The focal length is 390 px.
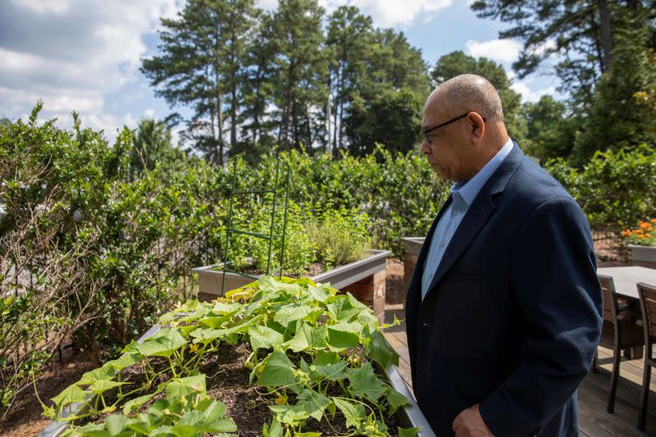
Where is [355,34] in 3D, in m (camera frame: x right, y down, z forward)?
(2.24, -14.96, 31.84)

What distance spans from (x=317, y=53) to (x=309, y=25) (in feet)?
6.50

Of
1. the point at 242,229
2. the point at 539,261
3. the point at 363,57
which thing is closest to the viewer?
the point at 539,261

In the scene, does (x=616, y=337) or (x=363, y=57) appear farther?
(x=363, y=57)

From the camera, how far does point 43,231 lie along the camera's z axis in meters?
2.80

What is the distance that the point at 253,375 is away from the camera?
1.16 meters

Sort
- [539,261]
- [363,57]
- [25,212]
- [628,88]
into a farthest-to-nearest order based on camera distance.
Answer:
[363,57] → [628,88] → [25,212] → [539,261]

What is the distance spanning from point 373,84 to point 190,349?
3466 cm

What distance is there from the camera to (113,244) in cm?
305

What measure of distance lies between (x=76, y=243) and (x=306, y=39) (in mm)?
25729

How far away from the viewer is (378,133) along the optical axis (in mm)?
33594

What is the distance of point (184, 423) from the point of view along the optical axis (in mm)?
757

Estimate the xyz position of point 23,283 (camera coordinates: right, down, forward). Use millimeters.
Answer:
(-2068, 440, 2654)

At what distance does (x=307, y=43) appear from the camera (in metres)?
25.5

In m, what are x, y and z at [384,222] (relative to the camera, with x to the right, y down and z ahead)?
(0.89, 0.06, 6.20)

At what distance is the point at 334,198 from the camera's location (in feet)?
19.3

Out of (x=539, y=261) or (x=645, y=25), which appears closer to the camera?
(x=539, y=261)

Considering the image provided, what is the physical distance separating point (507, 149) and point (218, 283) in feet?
8.57

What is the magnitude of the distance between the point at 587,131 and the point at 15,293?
15758 mm

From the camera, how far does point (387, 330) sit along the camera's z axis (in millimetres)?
4363

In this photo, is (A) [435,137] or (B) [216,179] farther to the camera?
(B) [216,179]

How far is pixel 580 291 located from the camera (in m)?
1.00

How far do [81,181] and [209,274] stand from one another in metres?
1.19
